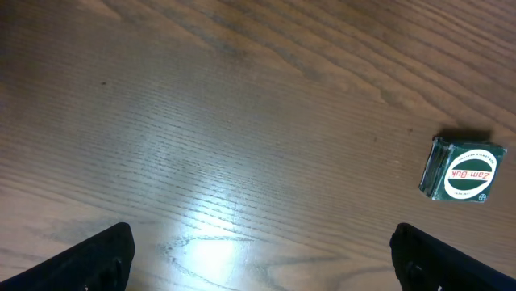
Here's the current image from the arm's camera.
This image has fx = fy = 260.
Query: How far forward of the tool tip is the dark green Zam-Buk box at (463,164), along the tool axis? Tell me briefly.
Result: About 154 mm along the axis.
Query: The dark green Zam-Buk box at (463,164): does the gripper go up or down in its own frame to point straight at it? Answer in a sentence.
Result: It's down in the gripper's frame.
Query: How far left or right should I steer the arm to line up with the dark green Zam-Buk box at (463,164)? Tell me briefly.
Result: Just about 202 mm right.
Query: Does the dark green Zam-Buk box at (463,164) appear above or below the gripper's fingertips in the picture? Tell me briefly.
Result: In the picture, the dark green Zam-Buk box at (463,164) is above the gripper's fingertips.
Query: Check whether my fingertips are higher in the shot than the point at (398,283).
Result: Yes.
